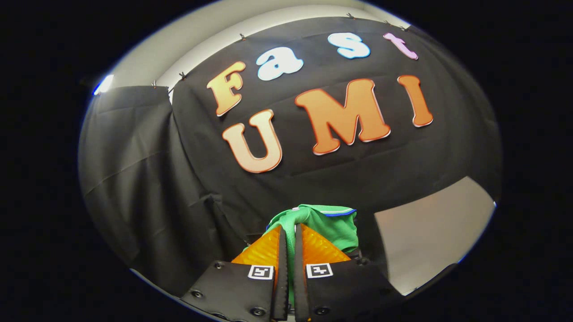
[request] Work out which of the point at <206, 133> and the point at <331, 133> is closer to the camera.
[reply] the point at <331, 133>
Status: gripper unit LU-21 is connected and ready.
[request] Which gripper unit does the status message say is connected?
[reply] The status message says unit LU-21 is connected.
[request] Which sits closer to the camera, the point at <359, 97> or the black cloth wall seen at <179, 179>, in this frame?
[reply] the point at <359, 97>
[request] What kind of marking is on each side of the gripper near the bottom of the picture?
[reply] Each side has a square black and white marker tag on it.
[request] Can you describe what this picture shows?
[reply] A wide, round view shows a gripper with orange fingers at a piece of green fabric, in front of a black cloth backdrop with large letters spelling "Fast UMI".
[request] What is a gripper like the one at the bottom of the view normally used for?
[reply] It is normally used for grasping and holding objects so they can be moved.
